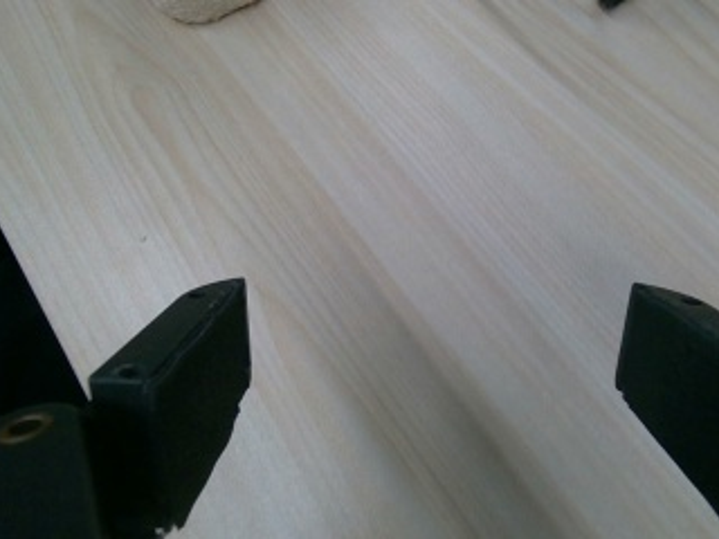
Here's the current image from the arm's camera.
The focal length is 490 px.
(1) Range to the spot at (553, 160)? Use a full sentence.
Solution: From where the picture was taken, the spot at (553, 160) is about 173 mm away.
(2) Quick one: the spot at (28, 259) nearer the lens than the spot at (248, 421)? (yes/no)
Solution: no
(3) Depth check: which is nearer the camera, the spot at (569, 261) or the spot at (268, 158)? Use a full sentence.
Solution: Of the spot at (569, 261) and the spot at (268, 158), the camera is closer to the spot at (569, 261).
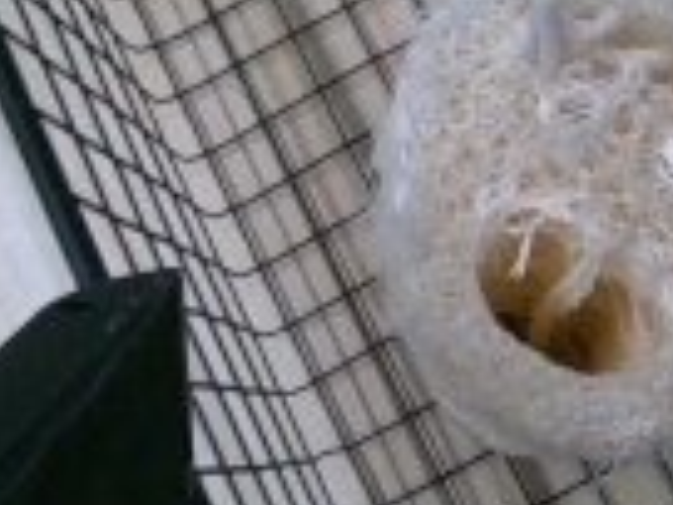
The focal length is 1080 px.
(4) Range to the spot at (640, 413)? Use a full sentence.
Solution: From where the picture was taken, the spot at (640, 413) is about 125 mm away.
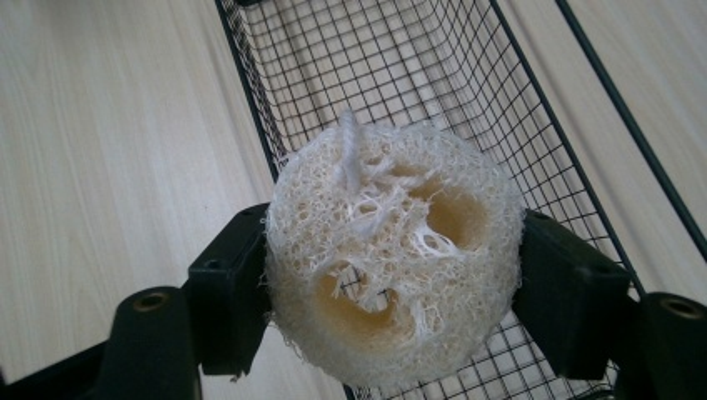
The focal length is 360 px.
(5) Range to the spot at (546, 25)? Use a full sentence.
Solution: From where the picture was taken, the spot at (546, 25) is about 280 mm away.
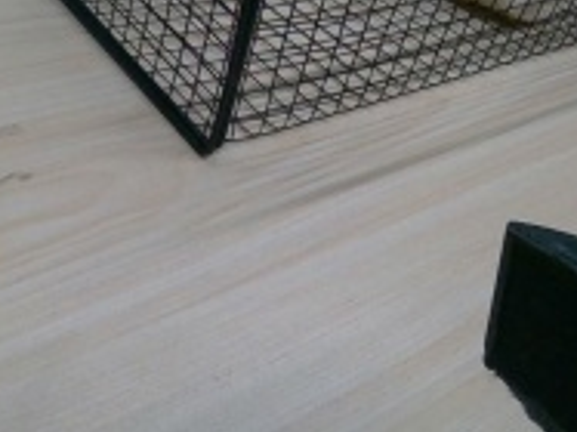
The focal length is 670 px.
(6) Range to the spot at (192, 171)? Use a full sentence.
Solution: From where the picture was taken, the spot at (192, 171) is about 252 mm away.
